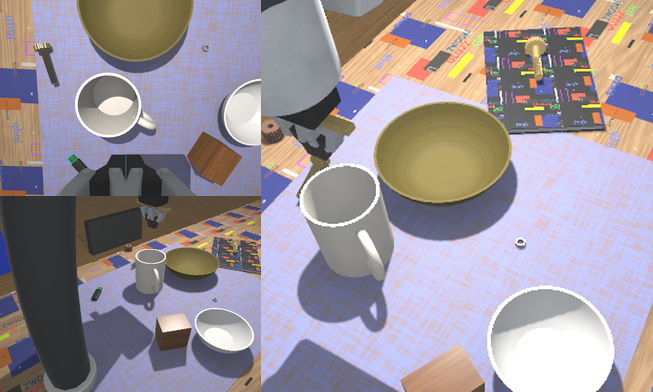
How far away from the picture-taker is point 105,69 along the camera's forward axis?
270 mm

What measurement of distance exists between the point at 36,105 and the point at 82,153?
0.390 ft

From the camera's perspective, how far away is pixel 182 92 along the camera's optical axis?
0.28 m

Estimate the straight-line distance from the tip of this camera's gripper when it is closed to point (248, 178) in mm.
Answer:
335

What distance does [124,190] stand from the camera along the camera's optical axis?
69mm

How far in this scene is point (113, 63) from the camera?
269 mm

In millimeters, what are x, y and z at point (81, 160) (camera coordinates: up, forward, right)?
(-117, 294, -91)

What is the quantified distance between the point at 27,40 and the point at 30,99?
0.10 metres

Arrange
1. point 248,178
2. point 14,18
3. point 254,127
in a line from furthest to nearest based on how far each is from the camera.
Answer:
1. point 248,178
2. point 254,127
3. point 14,18

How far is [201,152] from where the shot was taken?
26.8cm

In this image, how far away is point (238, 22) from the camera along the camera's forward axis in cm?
26.6

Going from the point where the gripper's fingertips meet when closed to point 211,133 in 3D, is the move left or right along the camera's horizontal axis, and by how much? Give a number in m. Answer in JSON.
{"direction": "right", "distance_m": 0.154}

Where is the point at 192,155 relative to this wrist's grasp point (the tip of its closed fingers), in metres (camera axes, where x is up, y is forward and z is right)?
(-0.062, 0.181, 0.114)

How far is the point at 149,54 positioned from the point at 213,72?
0.12 m

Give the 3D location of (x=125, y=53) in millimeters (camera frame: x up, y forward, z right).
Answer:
(68, 241, -7)

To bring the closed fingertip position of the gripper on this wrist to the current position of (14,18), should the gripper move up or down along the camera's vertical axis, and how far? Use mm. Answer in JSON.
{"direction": "up", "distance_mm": 170}

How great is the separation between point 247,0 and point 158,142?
284 millimetres

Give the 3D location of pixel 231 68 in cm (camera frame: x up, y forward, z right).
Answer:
(5.2, 27.7, 17.7)

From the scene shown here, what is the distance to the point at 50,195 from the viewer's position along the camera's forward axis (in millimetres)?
303

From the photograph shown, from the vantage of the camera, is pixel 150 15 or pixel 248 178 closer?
pixel 150 15

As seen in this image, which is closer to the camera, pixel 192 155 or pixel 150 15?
pixel 150 15

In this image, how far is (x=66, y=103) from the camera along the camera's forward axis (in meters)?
0.28

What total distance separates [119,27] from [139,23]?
32 millimetres

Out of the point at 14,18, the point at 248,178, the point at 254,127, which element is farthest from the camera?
the point at 248,178

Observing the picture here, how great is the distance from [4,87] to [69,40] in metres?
0.14

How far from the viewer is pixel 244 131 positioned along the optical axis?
0.920 ft
